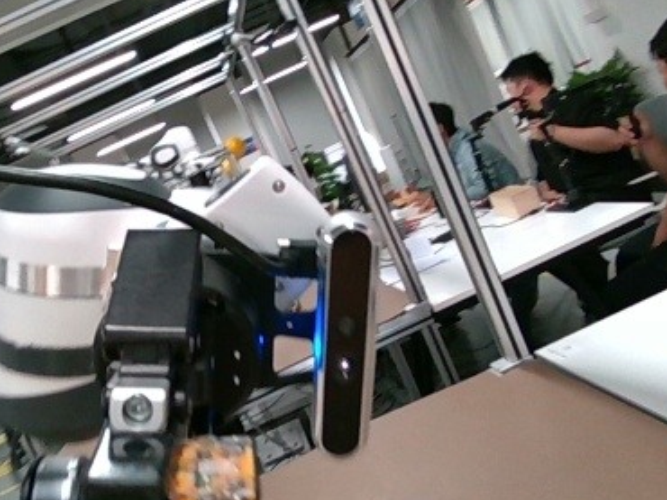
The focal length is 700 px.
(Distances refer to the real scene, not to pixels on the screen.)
**Question:** For the log: distance between the point at (520, 228) and the point at (410, 430)?
**Answer:** 165.2 cm.

**Question:** Now find how far the point at (541, 417) is from the point at (73, 372).
**Answer:** 91.1 cm.

**Question:** Depth comparison between the point at (73, 372) and the point at (390, 481): which is farther?
**Answer:** The point at (390, 481).

**Question:** In the actual world, the point at (390, 481) is how far from the point at (505, 453)?
**Answer:** 18.2 cm.

**Question:** i need the depth for the point at (541, 417)
**Answer:** 110.8 cm.

**Question:** How far into the scene is the point at (410, 430), counting from the camera?
**Answer:** 124.7 cm.

**Question:** What depth does the camera see the point at (505, 453) at?
**Answer:** 104.5 cm.

